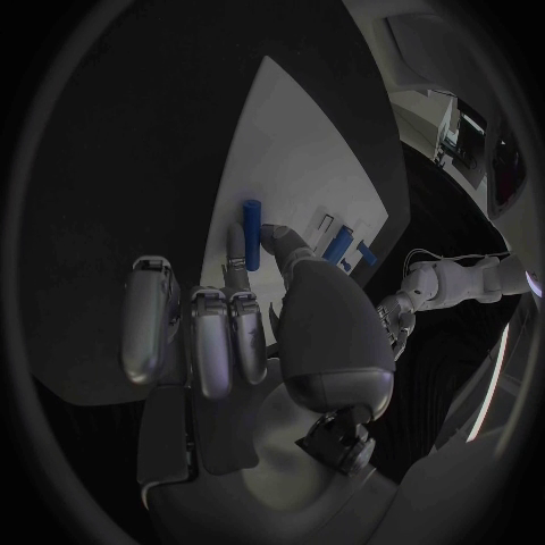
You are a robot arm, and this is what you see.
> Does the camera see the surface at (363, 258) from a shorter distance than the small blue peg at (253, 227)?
No
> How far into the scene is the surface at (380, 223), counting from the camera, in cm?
Roughly 31.4 centimetres from the viewpoint.
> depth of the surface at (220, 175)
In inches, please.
Close to 3.9 inches.
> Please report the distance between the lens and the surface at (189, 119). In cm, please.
6.7 centimetres, roughly.
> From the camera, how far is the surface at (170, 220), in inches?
It's 3.9 inches away.
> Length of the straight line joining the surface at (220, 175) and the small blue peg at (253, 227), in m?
0.042 metres or so.
